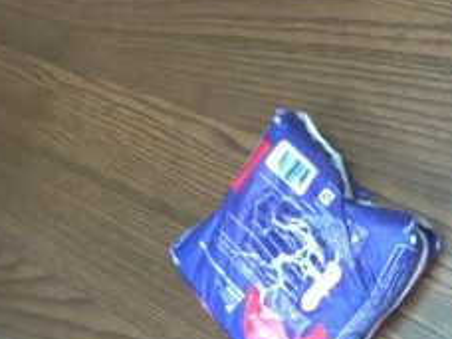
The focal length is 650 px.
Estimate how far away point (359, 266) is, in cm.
35.5
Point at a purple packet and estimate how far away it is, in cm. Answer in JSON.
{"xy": [302, 262], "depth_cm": 36.6}
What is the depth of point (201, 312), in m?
0.45
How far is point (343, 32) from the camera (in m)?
0.46
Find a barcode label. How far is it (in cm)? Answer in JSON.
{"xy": [288, 165], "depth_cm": 38.6}
